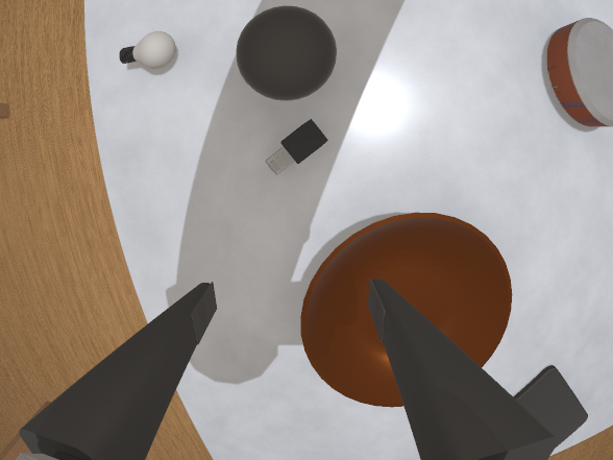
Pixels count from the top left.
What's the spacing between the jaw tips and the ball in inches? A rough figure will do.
5 inches
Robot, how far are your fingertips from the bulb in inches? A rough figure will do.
7 inches
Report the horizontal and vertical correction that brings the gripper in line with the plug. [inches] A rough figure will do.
Right by 0 inches and up by 3 inches
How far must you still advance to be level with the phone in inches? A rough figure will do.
2 inches
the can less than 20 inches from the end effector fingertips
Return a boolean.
True
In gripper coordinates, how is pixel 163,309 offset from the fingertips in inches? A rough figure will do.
Left by 4 inches, down by 2 inches and forward by 3 inches
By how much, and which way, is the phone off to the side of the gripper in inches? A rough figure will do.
Right by 11 inches
